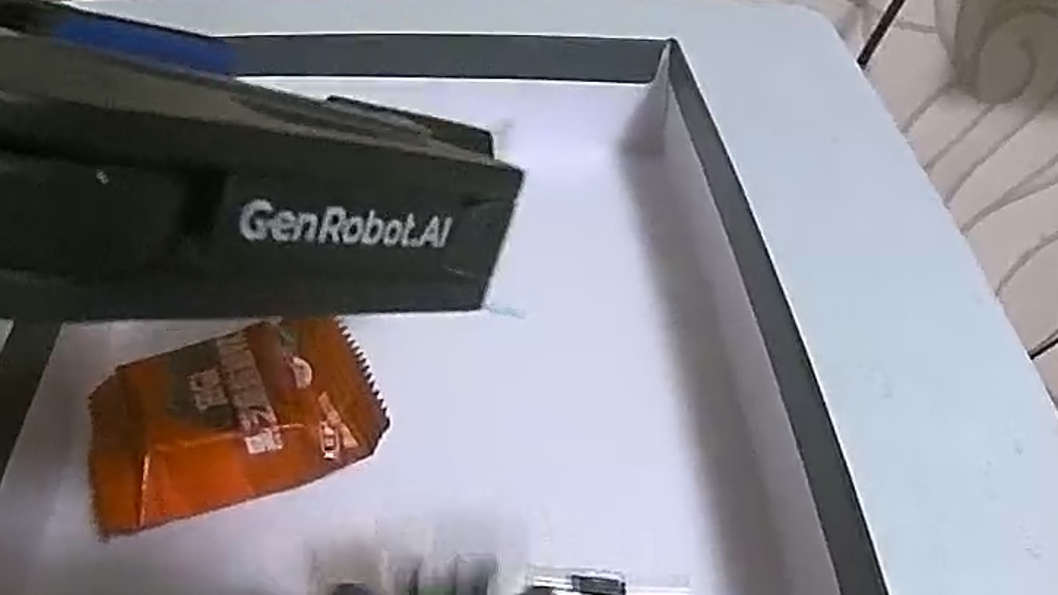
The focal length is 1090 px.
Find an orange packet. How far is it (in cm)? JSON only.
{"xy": [247, 412], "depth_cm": 22.4}
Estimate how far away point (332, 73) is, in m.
0.334
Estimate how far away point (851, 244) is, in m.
0.309
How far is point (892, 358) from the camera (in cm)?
27.0
